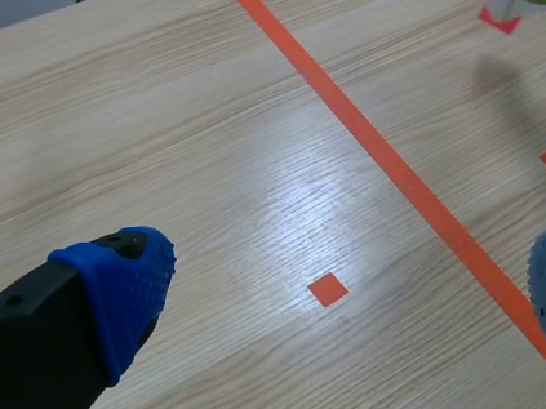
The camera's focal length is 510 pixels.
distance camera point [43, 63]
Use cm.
46.7 centimeters
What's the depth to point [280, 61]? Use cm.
45.5 centimeters
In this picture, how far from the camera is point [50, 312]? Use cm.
8.0 centimeters
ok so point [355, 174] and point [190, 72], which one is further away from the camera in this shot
Point [190, 72]
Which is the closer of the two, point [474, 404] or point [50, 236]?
Point [474, 404]
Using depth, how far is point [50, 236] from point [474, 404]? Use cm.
30.7 centimeters
